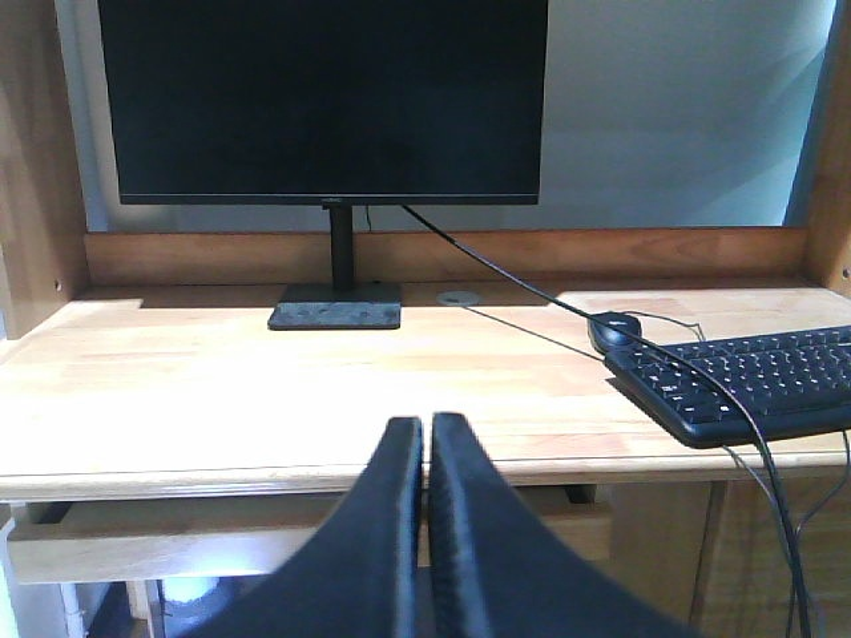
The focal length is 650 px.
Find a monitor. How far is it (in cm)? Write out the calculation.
Pixel: (326, 100)
Endpoints: (116, 164), (539, 164)
Apparent size = 539 - 116 = 423 px
Real size ≈ 53.9 cm
Distance = focal length · real size / apparent size = 650 · 53.9 / 423 = 82.8 cm
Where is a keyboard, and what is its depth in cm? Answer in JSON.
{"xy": [745, 379], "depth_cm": 67.1}
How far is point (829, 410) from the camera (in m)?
0.629
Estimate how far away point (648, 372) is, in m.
0.672
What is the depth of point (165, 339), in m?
0.813
